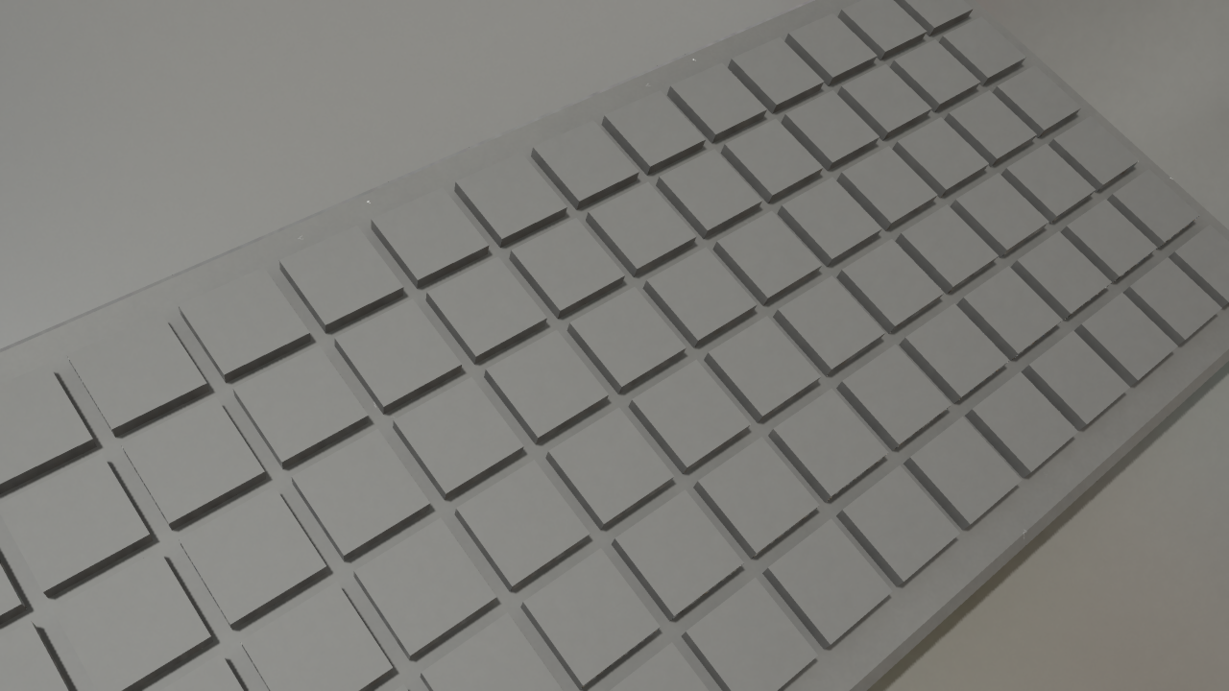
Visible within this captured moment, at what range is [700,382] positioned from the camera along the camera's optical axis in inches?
7.61

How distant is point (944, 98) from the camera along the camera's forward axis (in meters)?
0.249

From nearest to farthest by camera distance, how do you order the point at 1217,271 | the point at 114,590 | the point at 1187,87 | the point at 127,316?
1. the point at 114,590
2. the point at 127,316
3. the point at 1217,271
4. the point at 1187,87

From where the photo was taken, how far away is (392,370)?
18.1 centimetres

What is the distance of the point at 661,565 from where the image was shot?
0.173m

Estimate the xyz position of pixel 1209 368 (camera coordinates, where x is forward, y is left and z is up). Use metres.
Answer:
(0.227, -0.130, -0.005)

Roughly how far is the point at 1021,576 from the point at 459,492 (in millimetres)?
113

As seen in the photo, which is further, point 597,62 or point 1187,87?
point 1187,87

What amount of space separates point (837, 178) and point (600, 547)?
10.5cm

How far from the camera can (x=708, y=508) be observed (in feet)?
0.603

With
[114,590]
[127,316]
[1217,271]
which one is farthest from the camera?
[1217,271]

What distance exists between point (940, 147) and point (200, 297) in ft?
0.534

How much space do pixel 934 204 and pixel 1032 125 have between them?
0.134 feet

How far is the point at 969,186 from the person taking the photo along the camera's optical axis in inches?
9.42

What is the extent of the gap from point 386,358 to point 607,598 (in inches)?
2.22

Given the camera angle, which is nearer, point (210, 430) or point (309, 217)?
point (210, 430)

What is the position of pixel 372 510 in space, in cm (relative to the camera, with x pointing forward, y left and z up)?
(16.8, 3.9, -2.7)

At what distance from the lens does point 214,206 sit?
21.1 cm

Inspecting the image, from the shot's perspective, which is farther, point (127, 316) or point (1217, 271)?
point (1217, 271)

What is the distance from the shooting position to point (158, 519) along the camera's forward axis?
0.163m

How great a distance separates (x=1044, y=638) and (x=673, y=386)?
0.087 metres

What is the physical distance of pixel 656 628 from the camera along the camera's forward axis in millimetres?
168

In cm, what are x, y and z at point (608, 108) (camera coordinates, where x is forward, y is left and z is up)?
(22.8, 0.1, 5.2)
